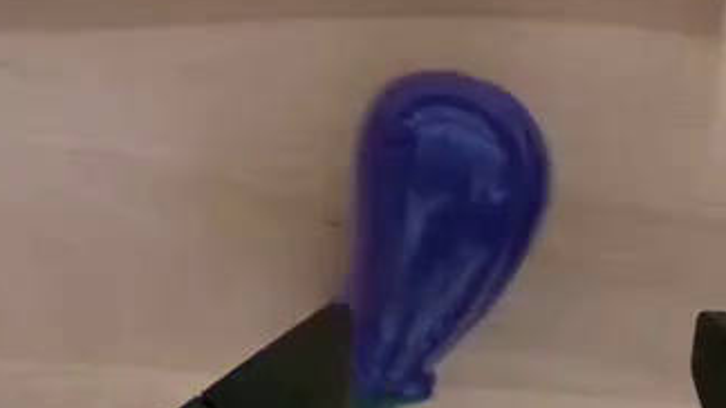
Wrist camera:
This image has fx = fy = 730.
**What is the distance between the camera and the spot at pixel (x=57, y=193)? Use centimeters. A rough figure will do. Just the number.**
16

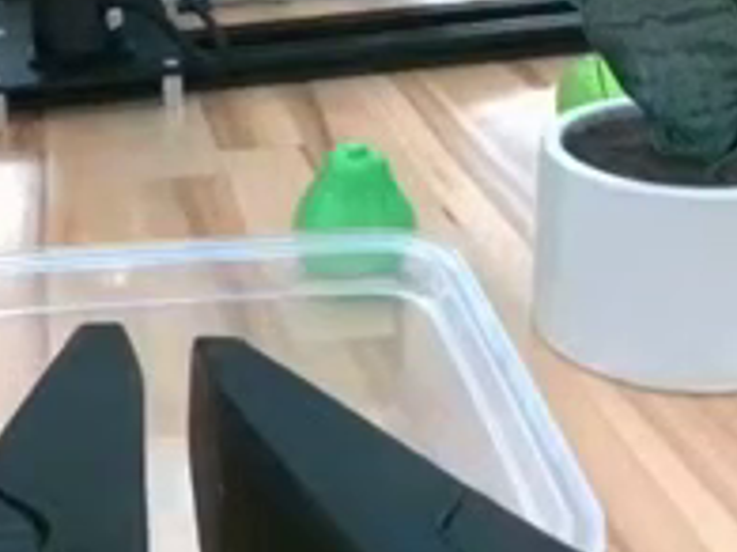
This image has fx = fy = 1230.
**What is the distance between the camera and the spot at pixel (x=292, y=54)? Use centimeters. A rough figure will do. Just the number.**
77

